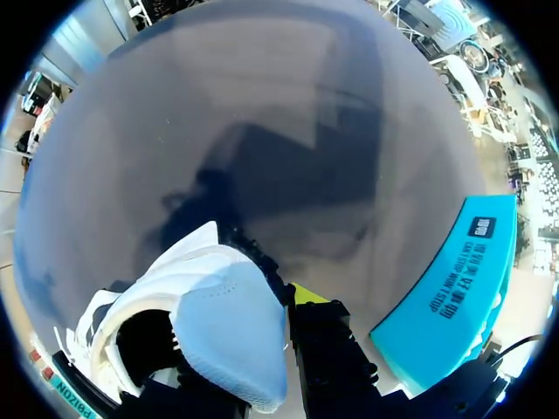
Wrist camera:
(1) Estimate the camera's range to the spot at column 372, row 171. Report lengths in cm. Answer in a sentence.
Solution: From the viewpoint of this photo, the spot at column 372, row 171 is 19.3 cm away.
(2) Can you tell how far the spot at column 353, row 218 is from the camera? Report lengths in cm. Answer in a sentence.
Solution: The distance from the camera to the spot at column 353, row 218 is 18.9 cm.
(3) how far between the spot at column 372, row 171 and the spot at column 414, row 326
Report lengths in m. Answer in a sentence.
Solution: The real-world distance between the spot at column 372, row 171 and the spot at column 414, row 326 is approximately 0.209 m.
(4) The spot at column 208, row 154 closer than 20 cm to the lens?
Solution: Yes
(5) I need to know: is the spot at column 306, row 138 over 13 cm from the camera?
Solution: Yes
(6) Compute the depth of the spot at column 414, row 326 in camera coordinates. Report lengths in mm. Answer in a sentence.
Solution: The depth of the spot at column 414, row 326 is 154 mm.
